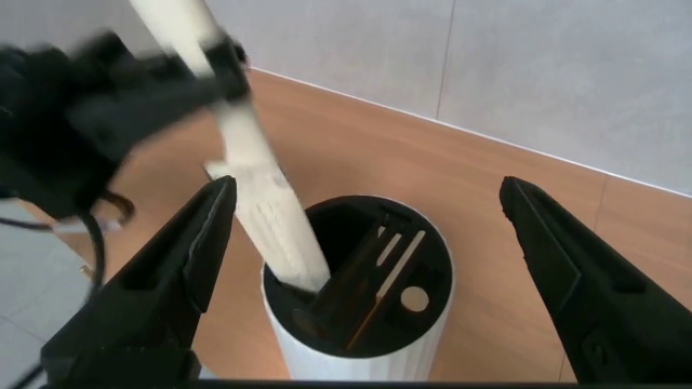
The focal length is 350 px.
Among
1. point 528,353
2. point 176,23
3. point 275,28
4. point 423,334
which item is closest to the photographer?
point 176,23

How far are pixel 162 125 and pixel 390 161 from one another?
561 mm

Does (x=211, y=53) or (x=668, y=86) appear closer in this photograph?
(x=211, y=53)

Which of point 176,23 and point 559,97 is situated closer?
point 176,23

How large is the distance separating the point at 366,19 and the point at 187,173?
0.476 m

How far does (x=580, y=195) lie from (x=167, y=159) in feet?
2.593

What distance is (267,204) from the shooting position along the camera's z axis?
215mm

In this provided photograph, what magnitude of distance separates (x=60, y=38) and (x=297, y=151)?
0.626 metres

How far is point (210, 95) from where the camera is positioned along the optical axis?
158mm

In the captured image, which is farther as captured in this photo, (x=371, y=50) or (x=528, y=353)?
(x=371, y=50)

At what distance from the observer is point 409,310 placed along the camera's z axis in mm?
244

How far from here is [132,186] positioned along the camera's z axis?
26.82 inches

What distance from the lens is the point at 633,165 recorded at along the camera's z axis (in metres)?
0.616

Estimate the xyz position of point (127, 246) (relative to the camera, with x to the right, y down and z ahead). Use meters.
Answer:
(-0.350, 0.089, 0.565)

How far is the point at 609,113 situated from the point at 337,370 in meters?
0.622

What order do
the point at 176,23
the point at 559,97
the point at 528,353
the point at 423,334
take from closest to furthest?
1. the point at 176,23
2. the point at 423,334
3. the point at 528,353
4. the point at 559,97

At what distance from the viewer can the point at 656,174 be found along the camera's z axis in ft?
1.984

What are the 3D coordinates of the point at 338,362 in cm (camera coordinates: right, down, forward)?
(-0.4, 10.9, 22.5)

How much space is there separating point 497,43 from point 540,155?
0.761 feet

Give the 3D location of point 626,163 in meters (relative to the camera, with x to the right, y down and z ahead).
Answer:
(0.497, -0.049, 0.619)

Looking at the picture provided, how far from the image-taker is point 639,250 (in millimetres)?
524

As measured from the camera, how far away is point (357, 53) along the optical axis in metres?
0.783

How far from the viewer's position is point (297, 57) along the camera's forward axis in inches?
34.98
